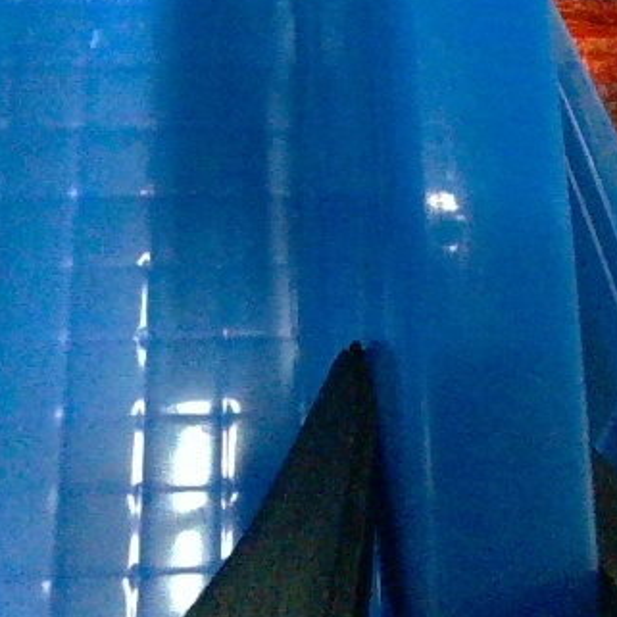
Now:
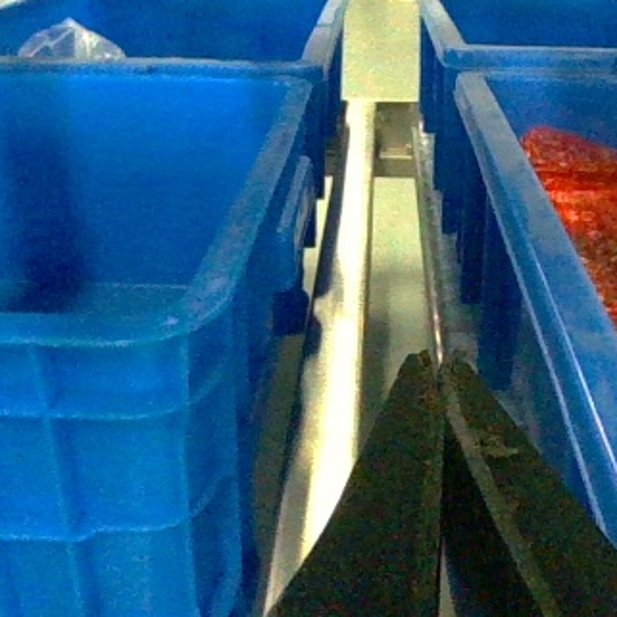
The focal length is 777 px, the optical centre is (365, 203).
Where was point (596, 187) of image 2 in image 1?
[609, 32]
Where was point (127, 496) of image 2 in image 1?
hidden
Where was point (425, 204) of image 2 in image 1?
hidden
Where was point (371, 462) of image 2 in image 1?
on the gripper
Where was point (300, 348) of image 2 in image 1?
hidden
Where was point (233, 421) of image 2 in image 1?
hidden
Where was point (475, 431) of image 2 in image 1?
on the gripper
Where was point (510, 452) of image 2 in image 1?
on the gripper
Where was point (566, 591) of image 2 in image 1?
on the gripper
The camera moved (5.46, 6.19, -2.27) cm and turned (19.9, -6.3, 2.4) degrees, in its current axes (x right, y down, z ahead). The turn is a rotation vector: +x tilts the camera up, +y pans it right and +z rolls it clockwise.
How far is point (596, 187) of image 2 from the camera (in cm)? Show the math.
Same point in image 1: (609, 32)
Lens distortion: small
Without the rotation = (609, 32) rotated by (-19.9, 6.3, -2.4) degrees = (700, 292)
Disparity in y = 292 - 187 = 105 px
Pixels from centre = 292 - 203 = 89 px
Depth = (focal length * move down - pixels from centre * move ahead) / disparity = (777 * 6.19 - 89 * (-2.27)) / 105 = (4809.63 - (-202.03)) / 105 = 5011.66 / 105 = 47.7 cm
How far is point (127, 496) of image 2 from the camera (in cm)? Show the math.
Same point in image 1: hidden, so can't triangulate
Depth ~ 24.3 cm
